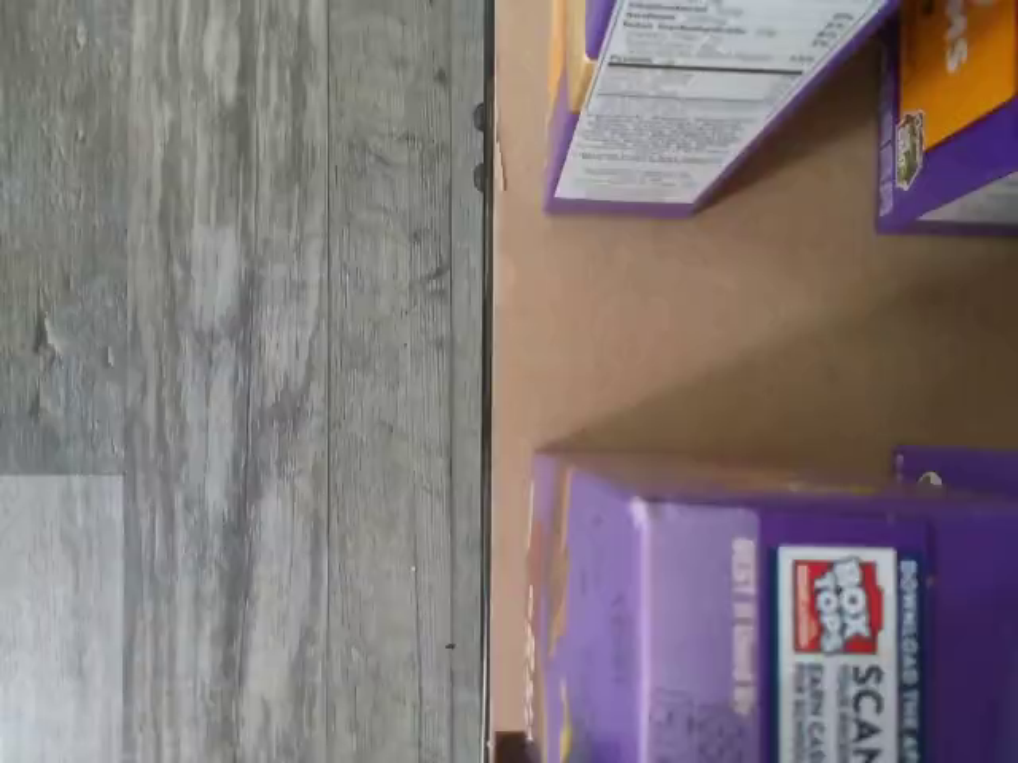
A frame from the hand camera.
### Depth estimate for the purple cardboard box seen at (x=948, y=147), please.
258 millimetres

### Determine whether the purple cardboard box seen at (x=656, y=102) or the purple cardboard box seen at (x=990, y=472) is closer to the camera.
The purple cardboard box seen at (x=656, y=102)

